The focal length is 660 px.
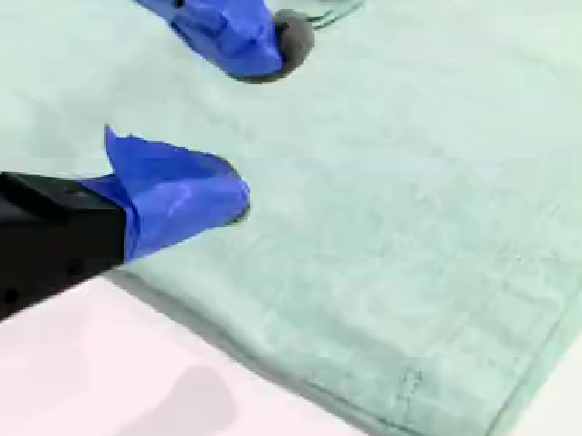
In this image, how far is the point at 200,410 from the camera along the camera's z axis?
0.14 m

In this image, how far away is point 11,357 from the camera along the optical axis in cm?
15.6

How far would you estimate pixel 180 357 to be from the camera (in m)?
0.15

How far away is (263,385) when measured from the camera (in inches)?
5.76

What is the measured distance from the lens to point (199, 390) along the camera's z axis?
14.7 centimetres

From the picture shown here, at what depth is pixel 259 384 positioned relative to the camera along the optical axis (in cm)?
14.7

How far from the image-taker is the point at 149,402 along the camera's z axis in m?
0.14
